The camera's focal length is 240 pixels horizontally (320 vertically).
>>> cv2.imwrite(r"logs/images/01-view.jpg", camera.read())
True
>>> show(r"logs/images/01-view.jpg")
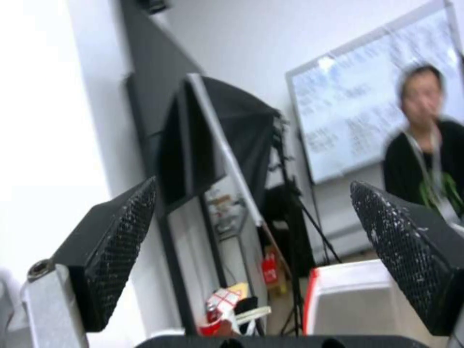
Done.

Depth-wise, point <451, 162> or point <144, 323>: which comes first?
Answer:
point <144, 323>
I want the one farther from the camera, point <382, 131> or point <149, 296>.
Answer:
point <382, 131>
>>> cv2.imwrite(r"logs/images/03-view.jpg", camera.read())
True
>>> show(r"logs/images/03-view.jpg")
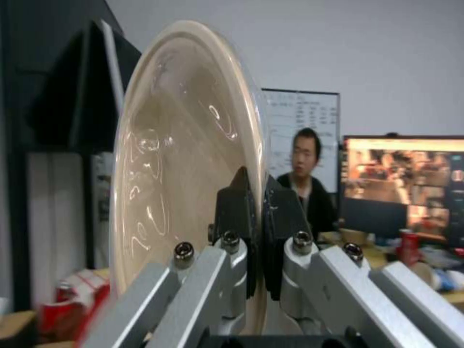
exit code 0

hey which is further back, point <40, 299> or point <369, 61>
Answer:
point <369, 61>
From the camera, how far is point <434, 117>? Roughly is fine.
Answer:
about 2.8 m
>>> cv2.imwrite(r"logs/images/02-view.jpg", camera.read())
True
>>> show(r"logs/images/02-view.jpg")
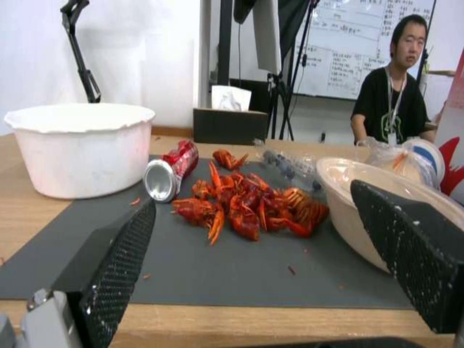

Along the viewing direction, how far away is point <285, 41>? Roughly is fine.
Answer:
about 1.3 m
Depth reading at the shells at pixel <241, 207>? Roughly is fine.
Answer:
about 0.3 m
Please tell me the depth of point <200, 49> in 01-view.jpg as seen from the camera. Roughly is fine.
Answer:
about 2.5 m
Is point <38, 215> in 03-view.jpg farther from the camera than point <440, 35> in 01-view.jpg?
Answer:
nope
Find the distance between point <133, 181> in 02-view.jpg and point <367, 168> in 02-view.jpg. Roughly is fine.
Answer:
about 0.4 m
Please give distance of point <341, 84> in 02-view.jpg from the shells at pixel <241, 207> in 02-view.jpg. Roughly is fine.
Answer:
about 2.6 m
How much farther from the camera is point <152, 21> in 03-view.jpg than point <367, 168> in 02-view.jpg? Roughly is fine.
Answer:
1.9 m
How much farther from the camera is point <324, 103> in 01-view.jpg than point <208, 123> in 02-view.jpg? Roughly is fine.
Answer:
1.5 m
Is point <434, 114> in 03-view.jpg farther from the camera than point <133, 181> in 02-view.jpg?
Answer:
yep
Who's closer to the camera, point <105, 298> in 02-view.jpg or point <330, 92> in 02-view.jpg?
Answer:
point <105, 298> in 02-view.jpg
